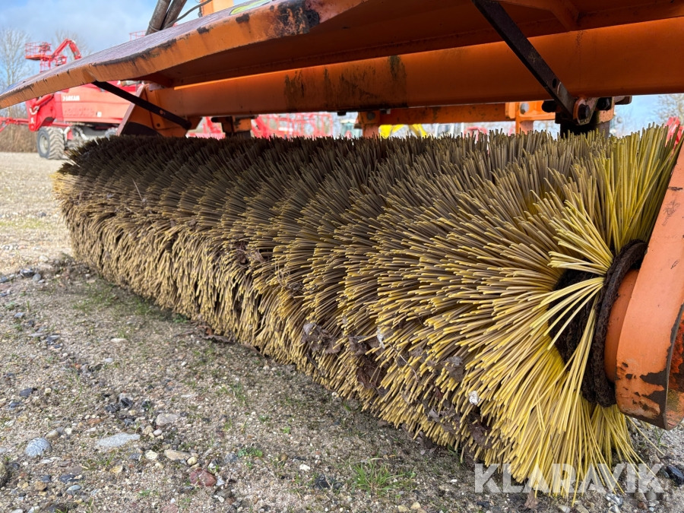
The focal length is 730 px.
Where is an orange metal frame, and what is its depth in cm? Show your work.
Position in the image: (448, 78)
Edges: (151, 101), (679, 59)
Apparent size = sqrt((679 - 151)^2 + (101 - 59)^2) = 530 px
Actual size ≈ 170.0 cm
Distance from the camera = focal length * actual size / apparent size = 730 * 170.0 / 530 = 234.2 cm
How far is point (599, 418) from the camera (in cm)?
165.3
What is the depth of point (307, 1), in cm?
142.3
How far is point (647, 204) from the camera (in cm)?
157.2
